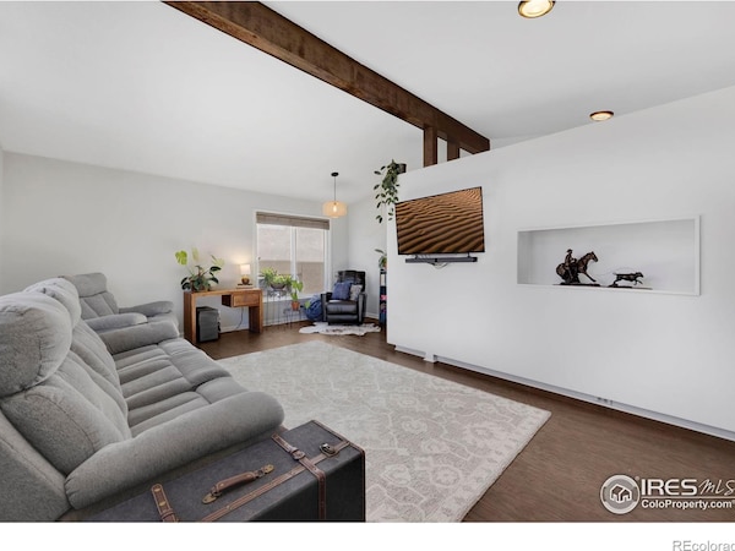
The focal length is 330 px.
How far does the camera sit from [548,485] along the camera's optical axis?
177 cm

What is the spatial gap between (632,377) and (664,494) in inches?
39.6

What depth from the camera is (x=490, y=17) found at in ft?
7.11

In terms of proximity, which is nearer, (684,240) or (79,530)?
(79,530)

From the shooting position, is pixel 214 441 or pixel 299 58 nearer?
pixel 214 441

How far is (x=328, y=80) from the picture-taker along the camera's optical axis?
2626 millimetres

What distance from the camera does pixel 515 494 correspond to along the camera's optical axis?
1.71m

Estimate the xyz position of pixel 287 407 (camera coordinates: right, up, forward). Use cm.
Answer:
(-65, -107, 263)

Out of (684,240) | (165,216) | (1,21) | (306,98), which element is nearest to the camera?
(1,21)

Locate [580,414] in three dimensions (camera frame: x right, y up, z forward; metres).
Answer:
(1.67, -1.09, 2.62)

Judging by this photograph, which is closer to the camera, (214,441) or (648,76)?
(214,441)

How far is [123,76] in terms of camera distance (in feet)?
8.46

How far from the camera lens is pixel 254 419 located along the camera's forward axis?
1.15 metres

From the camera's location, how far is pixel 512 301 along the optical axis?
127 inches

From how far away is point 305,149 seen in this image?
4408mm

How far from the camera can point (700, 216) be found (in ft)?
7.60

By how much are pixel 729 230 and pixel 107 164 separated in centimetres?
632

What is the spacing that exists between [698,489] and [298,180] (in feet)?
18.0

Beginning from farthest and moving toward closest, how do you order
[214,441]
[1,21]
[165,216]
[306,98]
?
[165,216] → [306,98] → [1,21] → [214,441]

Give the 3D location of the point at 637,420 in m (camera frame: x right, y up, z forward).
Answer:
(2.04, -1.10, 2.53)

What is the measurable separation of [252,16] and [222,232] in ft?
12.8

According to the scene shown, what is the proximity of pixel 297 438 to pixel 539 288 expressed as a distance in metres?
2.69

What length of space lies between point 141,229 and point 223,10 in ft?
12.3
